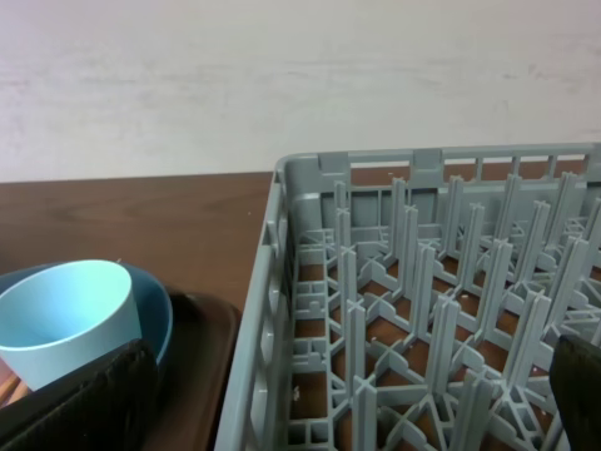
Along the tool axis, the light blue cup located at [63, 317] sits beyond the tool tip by 0.145 meters.
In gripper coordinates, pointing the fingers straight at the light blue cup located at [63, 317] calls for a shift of 0.189 meters to the left and 0.097 meters down.
